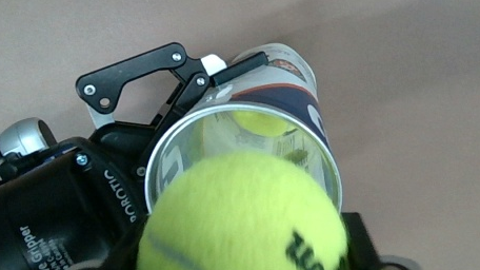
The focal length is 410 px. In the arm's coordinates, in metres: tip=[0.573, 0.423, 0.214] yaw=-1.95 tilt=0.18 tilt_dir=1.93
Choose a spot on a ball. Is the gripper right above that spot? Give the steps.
Ball: pixel (242, 242)
Spot straight below the gripper: (293, 90)
Offset right in the image ≈ 0.007 m, ignoring height (the point only appears left of the landing spot because of the viewpoint)
Offset up in the image ≈ 0.028 m, ignoring height (the point only appears below the landing spot because of the viewpoint)
Image right, in the arm's axes = (cos(yaw), sin(yaw)) = (cos(-1.95), sin(-1.95)) = (-0.370, -0.929)
Image up, in the arm's axes = (-sin(yaw), cos(yaw)) = (0.929, -0.370)
Move = offset right × image right + offset up × image up = 0.007 × (-0.370, -0.929) + 0.028 × (0.929, -0.370) = (0.023, -0.017) m
New position = tip + move = (0.573, 0.423) + (0.023, -0.017) = (0.596, 0.406) m
Distance to move = √(0.023² + (-0.017)²) = 0.029 m
Lined up (within 0.02 m)? 0.029 ≥ 0.02, so no
